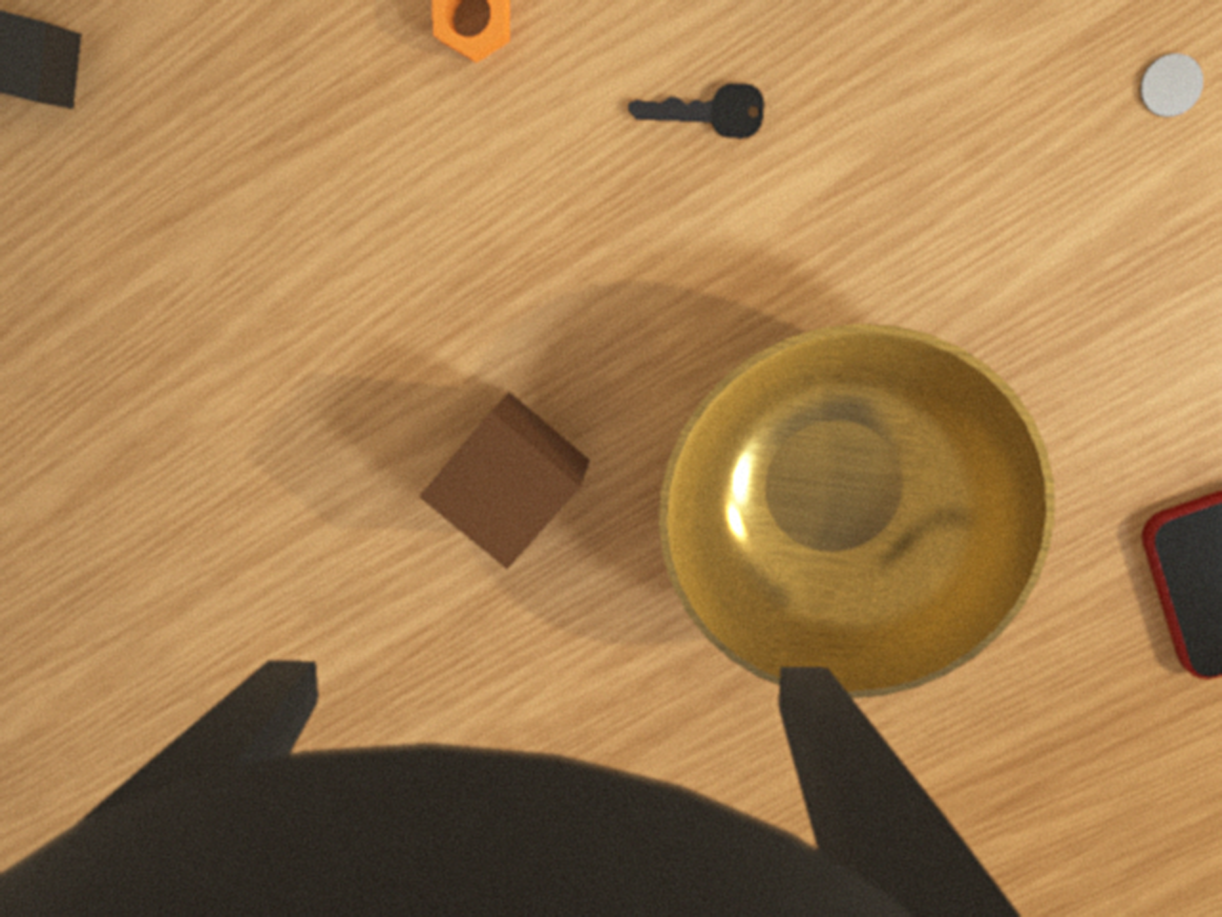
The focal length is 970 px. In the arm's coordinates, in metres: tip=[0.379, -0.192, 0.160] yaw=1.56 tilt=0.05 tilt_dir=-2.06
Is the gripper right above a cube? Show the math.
Cube: pixel (506, 480)
Spot straight below the gripper: (625, 394)
Offset right in the image ≈ -0.041 m
Offset up in the image ≈ -0.025 m
Image right, in the arm's axes = (cos(yaw), sin(yaw)) = (cos(1.56), sin(1.56)) = (0.011, 1.000)
Image up, in the arm's axes = (-sin(yaw), cos(yaw)) = (-1.000, 0.011)
Move = offset right × image right + offset up × image up = -0.041 × (0.011, 1.000) + (-0.025) × (-1.000, 0.011) = (0.025, -0.041) m
Goal = tip + move = (0.379, -0.192) + (0.025, -0.041) = (0.404, -0.233) m
Length of the move = √(0.025² + (-0.041)²) = 0.048 m
Lined up (within 0.02 m)? 0.048 ≥ 0.02, so no
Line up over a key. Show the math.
Key: pixel (715, 111)
Spot straight below the gripper: (625, 394)
Offset right in the image ≈ 0.032 m
Offset up in the image ≈ 0.107 m
Image right, in the arm's axes = (cos(yaw), sin(yaw)) = (cos(1.56), sin(1.56)) = (0.011, 1.000)
Image up, in the arm's axes = (-sin(yaw), cos(yaw)) = (-1.000, 0.011)
Move = offset right × image right + offset up × image up = 0.032 × (0.011, 1.000) + 0.107 × (-1.000, 0.011) = (-0.107, 0.033) m
Goal = tip + move = (0.379, -0.192) + (-0.107, 0.033) = (0.272, -0.159) m
Length of the move = √((-0.107)² + 0.033²) = 0.112 m
Lined up to begin with (within 0.02 m)? 0.112 ≥ 0.02, so no
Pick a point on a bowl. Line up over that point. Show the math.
Bowl: pixel (858, 509)
Spot straight below the gripper: (625, 394)
Offset right in the image ≈ 0.094 m
Offset up in the image ≈ -0.044 m
Image right, in the arm's axes = (cos(yaw), sin(yaw)) = (cos(1.56), sin(1.56)) = (0.011, 1.000)
Image up, in the arm's axes = (-sin(yaw), cos(yaw)) = (-1.000, 0.011)
Move = offset right × image right + offset up × image up = 0.094 × (0.011, 1.000) + (-0.044) × (-1.000, 0.011) = (0.045, 0.094) m
Goal = tip + move = (0.379, -0.192) + (0.045, 0.094) = (0.424, -0.098) m
Length of the move = √(0.045² + 0.094²) = 0.104 m
Lined up to begin with (within 0.02 m)? 0.104 ≥ 0.02, so no
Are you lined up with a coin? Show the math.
Coin: pixel (1171, 85)
Spot straight below the gripper: (625, 394)
Offset right in the image ≈ 0.196 m
Offset up in the image ≈ 0.116 m
Image right, in the arm's axes = (cos(yaw), sin(yaw)) = (cos(1.56), sin(1.56)) = (0.011, 1.000)
Image up, in the arm's axes = (-sin(yaw), cos(yaw)) = (-1.000, 0.011)
Move = offset right × image right + offset up × image up = 0.196 × (0.011, 1.000) + 0.116 × (-1.000, 0.011) = (-0.114, 0.197) m
Goal = tip + move = (0.379, -0.192) + (-0.114, 0.197) = (0.265, 0.005) m
Length of the move = √((-0.114)² + 0.197²) = 0.228 m
Lined up (within 0.02 m)? 0.228 ≥ 0.02, so no
